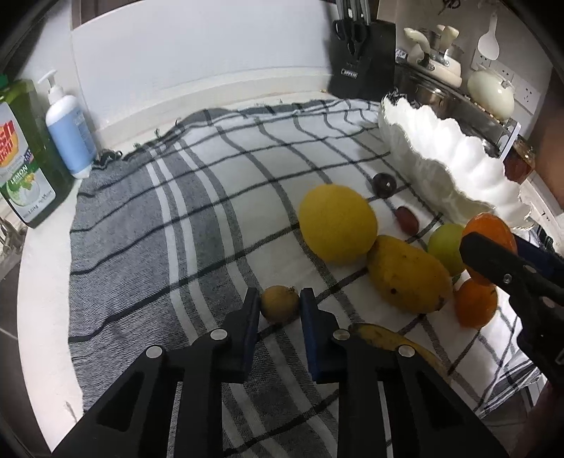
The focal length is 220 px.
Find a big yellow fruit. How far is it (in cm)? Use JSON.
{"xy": [337, 221], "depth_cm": 13.3}
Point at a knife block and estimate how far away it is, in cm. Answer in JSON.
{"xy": [367, 78], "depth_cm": 33.9}
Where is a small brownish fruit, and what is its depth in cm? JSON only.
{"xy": [279, 301], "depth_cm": 11.2}
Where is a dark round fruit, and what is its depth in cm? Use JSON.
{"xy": [384, 185], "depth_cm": 20.3}
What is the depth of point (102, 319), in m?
0.12
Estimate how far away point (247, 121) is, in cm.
28.8
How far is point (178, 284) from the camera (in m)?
0.15
